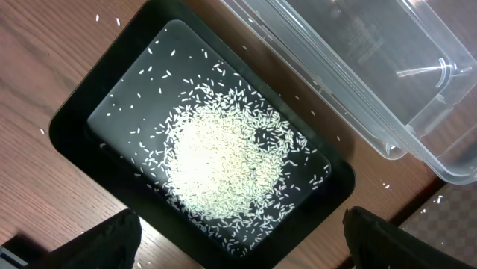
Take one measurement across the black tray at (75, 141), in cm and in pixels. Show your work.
Actual size ~ 27.9 cm
Edge pixels: (101, 58), (295, 245)
Apparent size = sqrt((295 - 101)**2 + (245 - 58)**2) = 269 px
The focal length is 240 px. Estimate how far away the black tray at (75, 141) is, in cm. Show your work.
Distance from the camera = focal length * actual size / apparent size = 240 * 27.9 / 269 = 24.9 cm
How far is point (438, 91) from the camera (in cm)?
26.7
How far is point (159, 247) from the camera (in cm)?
30.3
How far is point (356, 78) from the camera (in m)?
0.167
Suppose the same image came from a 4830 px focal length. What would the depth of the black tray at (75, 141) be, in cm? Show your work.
Distance from the camera = focal length * actual size / apparent size = 4830 * 27.9 / 269 = 501.0 cm
